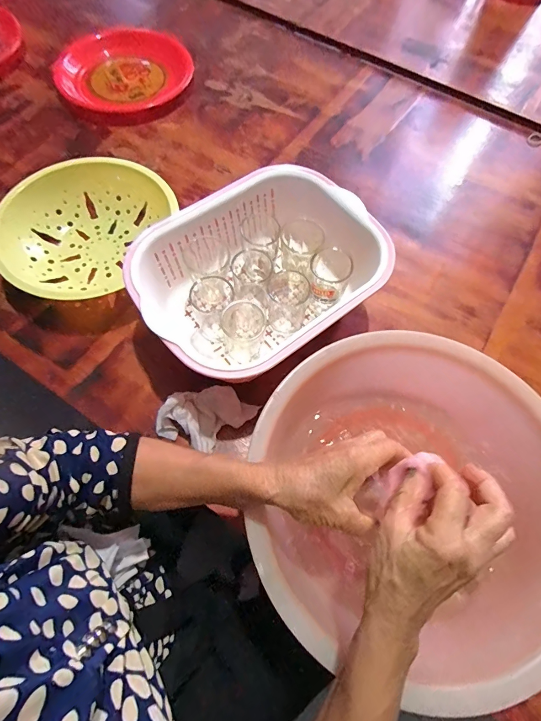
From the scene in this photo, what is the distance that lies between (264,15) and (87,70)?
0.450 m

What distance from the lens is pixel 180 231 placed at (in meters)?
0.471

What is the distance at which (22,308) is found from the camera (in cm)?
51.8

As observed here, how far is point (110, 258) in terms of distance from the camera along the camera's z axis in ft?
1.861

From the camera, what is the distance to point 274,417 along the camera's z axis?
14.80 inches

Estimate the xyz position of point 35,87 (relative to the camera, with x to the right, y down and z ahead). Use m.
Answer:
(-0.484, -0.561, 0.753)

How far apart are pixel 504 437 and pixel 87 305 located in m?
0.571

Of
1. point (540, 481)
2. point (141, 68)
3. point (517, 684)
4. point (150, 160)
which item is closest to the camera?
point (517, 684)

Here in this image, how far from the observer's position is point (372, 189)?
64.9 centimetres

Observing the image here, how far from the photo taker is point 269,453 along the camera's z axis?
37.0 cm

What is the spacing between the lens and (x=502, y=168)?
670 millimetres

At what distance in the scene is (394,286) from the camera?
56.0 cm

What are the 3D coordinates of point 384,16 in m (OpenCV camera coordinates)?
(0.250, -0.750, 0.798)

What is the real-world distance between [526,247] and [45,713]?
30.29 inches

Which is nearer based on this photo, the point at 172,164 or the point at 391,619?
the point at 391,619

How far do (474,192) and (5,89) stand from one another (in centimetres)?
93.5

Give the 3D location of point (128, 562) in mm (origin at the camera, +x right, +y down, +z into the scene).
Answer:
(-152, 216, 391)

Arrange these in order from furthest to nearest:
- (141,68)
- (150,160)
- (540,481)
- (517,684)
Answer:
1. (141,68)
2. (150,160)
3. (540,481)
4. (517,684)

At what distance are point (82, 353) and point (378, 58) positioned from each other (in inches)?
34.79

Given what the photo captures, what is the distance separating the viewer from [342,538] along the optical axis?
412 millimetres

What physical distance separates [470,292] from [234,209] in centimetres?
37.7

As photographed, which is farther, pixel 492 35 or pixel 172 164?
pixel 492 35

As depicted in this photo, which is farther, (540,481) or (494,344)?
(494,344)
